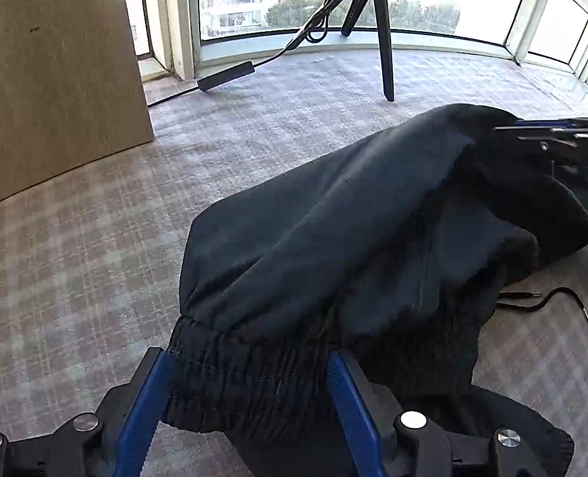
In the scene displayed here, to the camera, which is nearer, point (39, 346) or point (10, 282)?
point (39, 346)

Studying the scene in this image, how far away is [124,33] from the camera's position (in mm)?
235

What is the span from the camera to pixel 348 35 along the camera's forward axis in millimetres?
512

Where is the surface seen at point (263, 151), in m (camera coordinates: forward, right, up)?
(0.328, -0.028, 0.085)

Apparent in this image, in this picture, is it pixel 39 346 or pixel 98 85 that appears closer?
pixel 39 346

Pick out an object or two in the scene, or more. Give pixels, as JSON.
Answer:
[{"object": "thin black drawstring", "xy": [545, 299]}]

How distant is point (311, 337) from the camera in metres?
0.130

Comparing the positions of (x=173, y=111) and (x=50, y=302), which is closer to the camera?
(x=50, y=302)

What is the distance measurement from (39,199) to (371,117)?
1.237 ft

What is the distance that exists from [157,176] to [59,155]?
0.106 meters

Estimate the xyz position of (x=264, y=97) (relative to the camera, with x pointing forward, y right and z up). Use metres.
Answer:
(0.387, -0.031, 0.169)

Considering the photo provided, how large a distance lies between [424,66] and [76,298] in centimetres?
62.0

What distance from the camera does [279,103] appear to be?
384mm

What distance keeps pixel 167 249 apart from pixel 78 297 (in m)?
0.079

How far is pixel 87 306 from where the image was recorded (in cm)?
21.4

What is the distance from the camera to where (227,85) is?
0.396 m

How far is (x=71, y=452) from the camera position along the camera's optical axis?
52 mm

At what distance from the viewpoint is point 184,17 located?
330 millimetres
